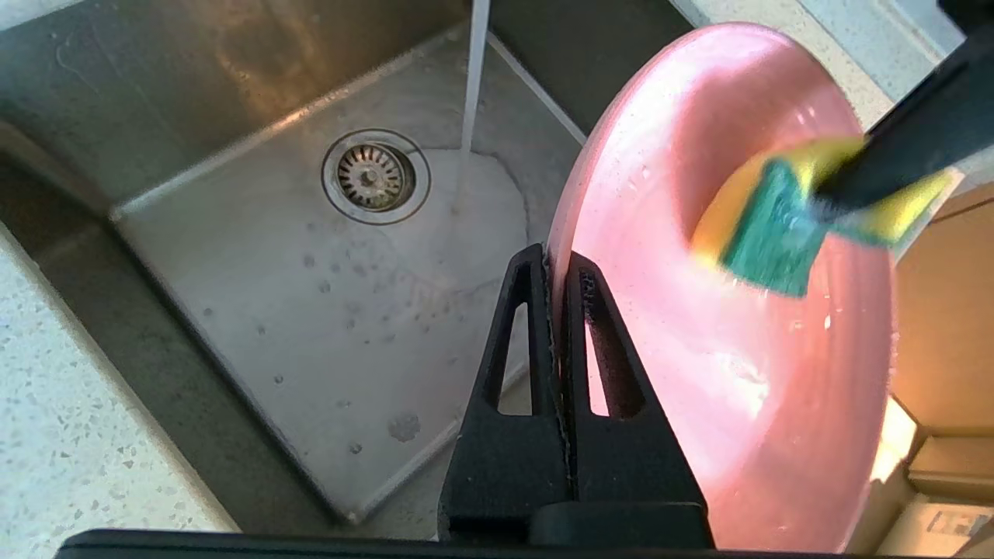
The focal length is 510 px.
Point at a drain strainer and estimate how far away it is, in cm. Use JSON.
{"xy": [374, 169], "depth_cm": 56.9}
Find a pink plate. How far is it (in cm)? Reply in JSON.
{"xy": [767, 363], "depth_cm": 20.6}
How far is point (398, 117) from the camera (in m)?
0.595
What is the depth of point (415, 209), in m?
0.564
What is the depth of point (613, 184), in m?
0.156
